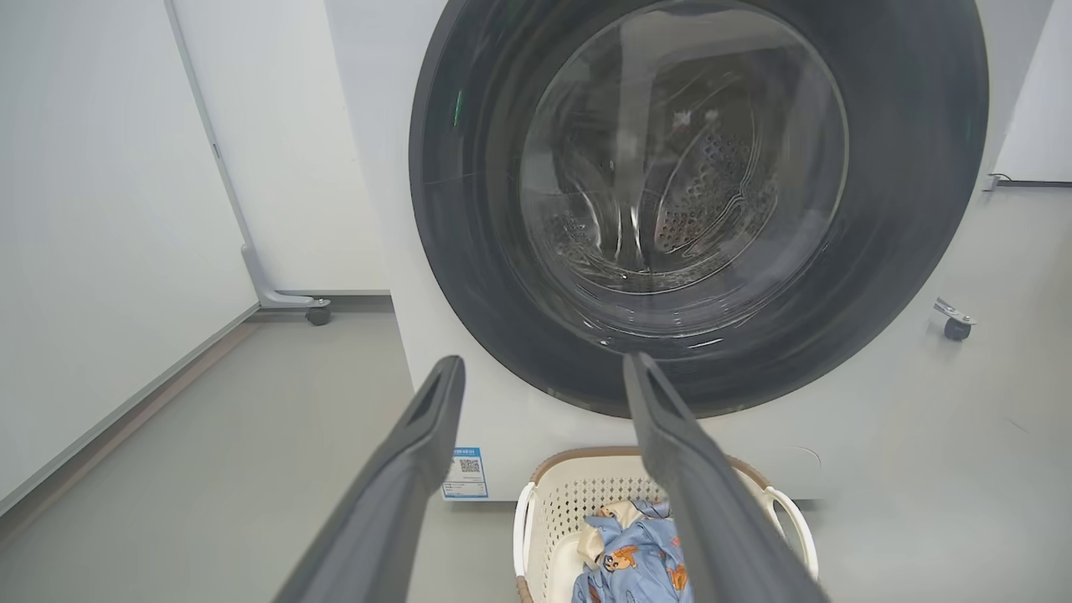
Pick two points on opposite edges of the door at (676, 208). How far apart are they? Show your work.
Actual size ≈ 46.7 cm
Opposite edges: (413, 208), (966, 208)
Size in pixels = 966 - 413 = 553 px
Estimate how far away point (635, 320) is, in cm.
47.3
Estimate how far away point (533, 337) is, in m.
0.439
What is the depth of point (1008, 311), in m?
1.041
